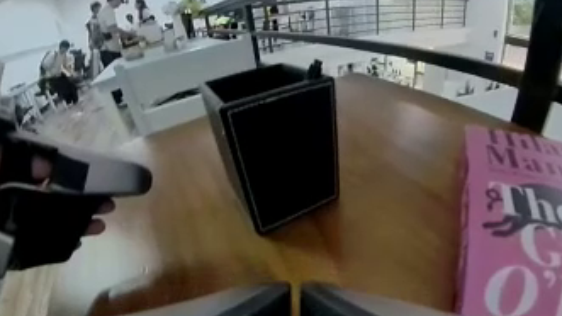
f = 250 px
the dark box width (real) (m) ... 0.088
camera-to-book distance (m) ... 0.157
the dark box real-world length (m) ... 0.141
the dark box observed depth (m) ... 0.171
